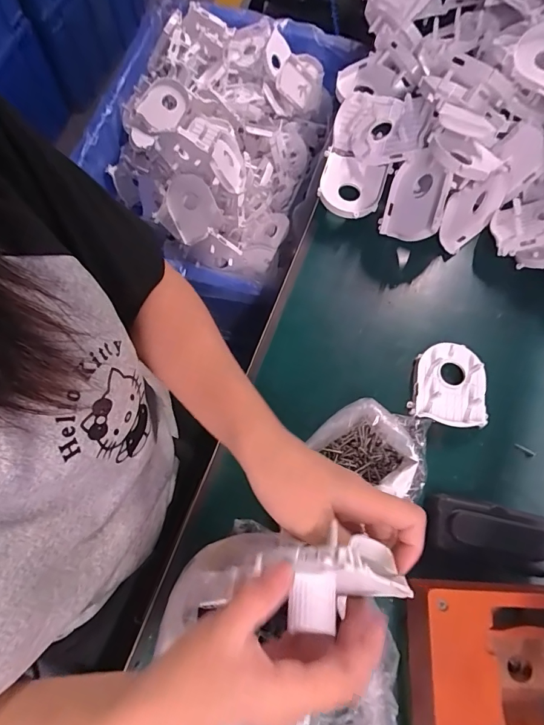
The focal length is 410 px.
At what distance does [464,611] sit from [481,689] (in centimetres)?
4.6

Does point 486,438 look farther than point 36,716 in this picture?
Yes

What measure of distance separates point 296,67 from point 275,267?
0.379 meters

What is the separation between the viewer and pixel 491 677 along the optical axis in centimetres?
25.4

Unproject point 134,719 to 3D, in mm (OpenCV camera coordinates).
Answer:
(-72, 188, 200)

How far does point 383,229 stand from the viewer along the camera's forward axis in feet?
1.463

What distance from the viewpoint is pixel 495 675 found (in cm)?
25.4

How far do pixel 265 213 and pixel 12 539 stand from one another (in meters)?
0.546

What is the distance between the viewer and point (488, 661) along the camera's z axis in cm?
25.7

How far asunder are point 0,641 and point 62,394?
137mm

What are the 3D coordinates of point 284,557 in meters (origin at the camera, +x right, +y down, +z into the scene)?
(0.007, 0.111, 0.223)

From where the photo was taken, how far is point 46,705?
23.7 centimetres

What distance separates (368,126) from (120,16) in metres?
1.201

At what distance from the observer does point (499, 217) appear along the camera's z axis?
447 millimetres

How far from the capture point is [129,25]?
4.073ft

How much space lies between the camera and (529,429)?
1.257 ft

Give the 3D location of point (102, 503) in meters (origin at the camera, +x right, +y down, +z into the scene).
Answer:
(-0.128, 0.107, 0.296)

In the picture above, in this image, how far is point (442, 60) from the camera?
0.404m

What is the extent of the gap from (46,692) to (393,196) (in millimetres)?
514

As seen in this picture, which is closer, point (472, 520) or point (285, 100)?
point (472, 520)

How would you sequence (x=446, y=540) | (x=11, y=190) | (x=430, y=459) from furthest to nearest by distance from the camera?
(x=430, y=459) > (x=446, y=540) > (x=11, y=190)

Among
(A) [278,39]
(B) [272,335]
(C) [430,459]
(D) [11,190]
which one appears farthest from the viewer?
(A) [278,39]
